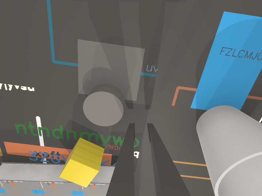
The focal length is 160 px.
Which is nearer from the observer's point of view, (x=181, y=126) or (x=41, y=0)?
(x=41, y=0)

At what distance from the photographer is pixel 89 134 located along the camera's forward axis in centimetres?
22.7

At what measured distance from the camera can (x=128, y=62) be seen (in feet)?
0.59

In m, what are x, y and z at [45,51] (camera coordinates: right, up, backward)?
(-0.093, 0.051, -0.177)

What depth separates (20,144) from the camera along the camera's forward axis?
0.24 m

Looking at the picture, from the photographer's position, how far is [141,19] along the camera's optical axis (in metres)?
0.16

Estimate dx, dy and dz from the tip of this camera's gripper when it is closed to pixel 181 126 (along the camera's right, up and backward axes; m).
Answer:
(0.056, -0.007, -0.021)

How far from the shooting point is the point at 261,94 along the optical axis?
193mm

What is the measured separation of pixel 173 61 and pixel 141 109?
0.07 meters

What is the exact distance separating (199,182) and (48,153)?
246 mm

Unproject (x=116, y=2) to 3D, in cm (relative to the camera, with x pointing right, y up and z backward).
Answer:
(-1.4, 9.1, -15.4)

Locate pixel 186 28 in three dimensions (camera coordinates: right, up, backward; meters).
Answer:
(0.056, 0.070, -0.163)

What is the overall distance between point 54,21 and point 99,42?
0.160 feet

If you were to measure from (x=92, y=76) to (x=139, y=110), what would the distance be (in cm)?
7.1

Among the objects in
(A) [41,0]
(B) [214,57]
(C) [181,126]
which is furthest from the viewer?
(C) [181,126]

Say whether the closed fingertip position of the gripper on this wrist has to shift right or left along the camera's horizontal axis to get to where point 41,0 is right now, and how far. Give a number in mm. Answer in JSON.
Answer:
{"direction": "left", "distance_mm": 98}

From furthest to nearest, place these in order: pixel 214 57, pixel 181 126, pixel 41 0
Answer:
pixel 181 126, pixel 214 57, pixel 41 0

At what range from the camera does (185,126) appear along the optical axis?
0.711 ft

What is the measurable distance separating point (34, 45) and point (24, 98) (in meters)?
0.07

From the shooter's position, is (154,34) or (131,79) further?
(131,79)

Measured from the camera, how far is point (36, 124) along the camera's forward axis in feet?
0.73

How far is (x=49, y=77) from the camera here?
19.0cm

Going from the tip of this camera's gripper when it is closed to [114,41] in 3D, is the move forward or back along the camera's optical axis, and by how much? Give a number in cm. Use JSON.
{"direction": "back", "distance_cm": 2.7}

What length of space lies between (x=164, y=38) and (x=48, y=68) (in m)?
0.13

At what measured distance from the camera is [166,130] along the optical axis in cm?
22.1

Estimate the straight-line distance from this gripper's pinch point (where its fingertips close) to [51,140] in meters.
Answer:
0.14
